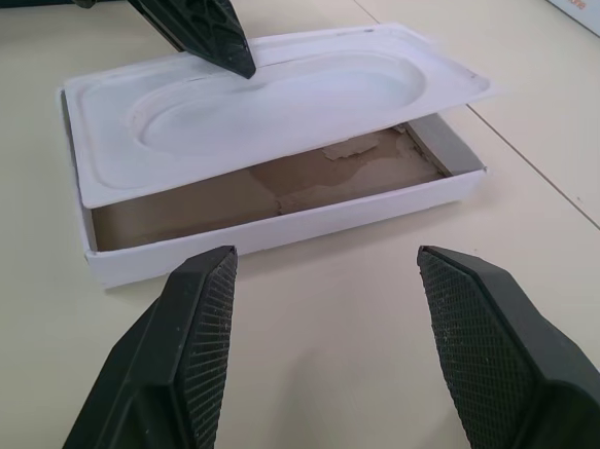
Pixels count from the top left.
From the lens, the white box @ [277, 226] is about 16 cm away.
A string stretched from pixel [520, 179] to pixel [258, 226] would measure 16 cm.
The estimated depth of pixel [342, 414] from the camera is 13 cm.
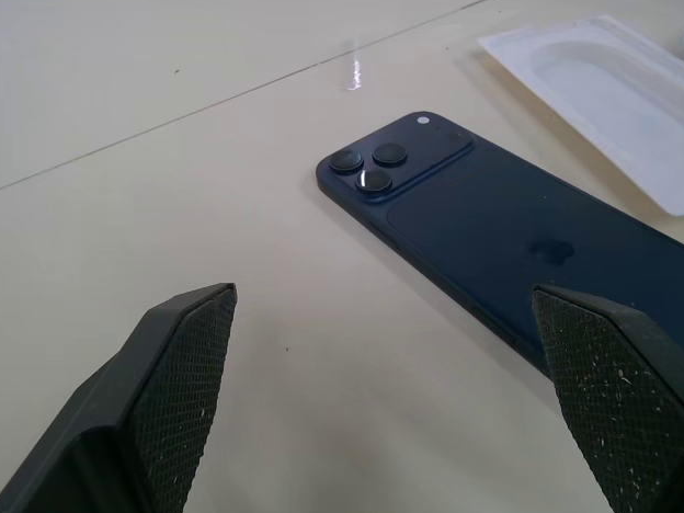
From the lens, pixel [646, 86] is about 23 cm away.
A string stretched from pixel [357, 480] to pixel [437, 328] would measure 6 cm.
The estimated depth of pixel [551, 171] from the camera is 20 cm.
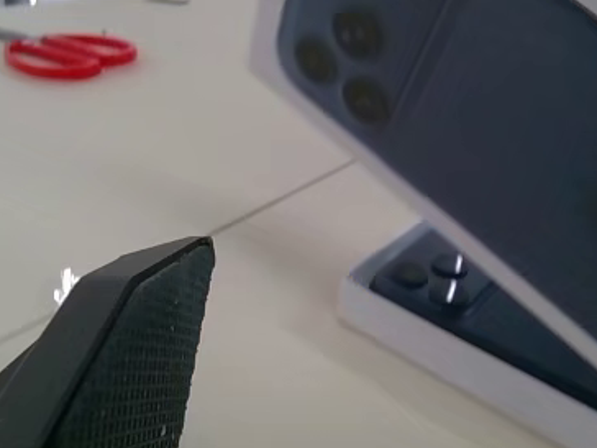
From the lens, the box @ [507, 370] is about 23 cm away.
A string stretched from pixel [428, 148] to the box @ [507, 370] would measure 9 cm.
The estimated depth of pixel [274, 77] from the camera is 22 cm.
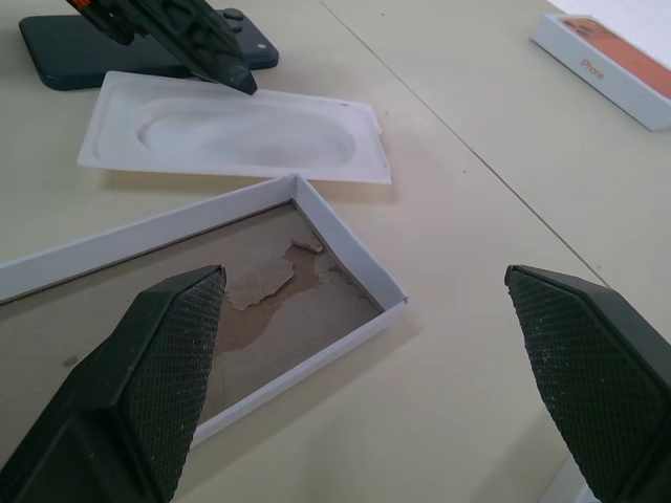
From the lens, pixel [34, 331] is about 16 cm away.
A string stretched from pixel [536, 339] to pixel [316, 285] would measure 13 cm.
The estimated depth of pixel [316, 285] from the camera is 21 cm.
